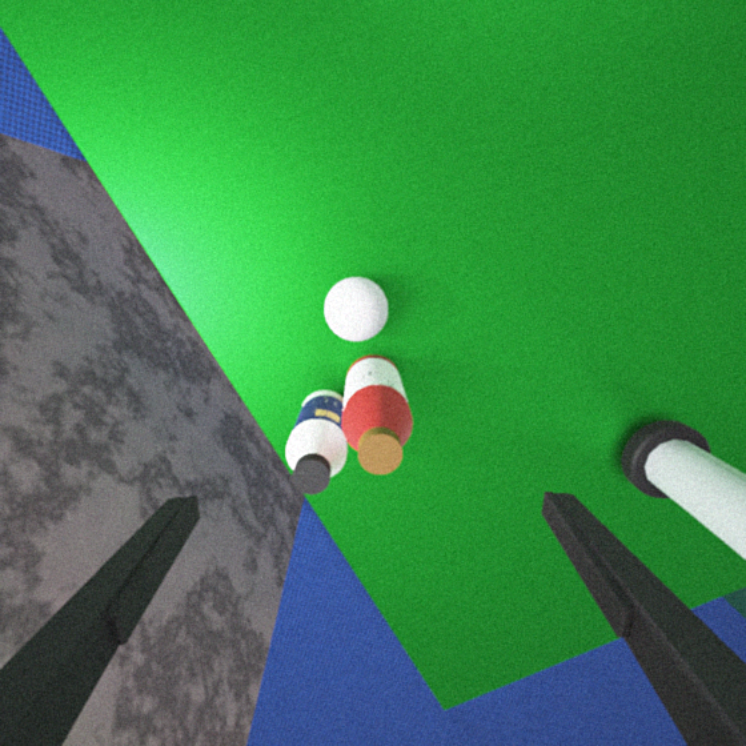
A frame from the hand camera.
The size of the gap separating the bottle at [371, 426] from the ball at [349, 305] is 0.023 m.
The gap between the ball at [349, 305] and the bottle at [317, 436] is 0.066 m.
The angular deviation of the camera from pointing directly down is 16°.
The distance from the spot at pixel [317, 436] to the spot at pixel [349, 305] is 0.117 m.
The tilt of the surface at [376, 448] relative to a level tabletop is 0°.
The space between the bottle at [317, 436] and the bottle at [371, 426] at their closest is 0.010 m.
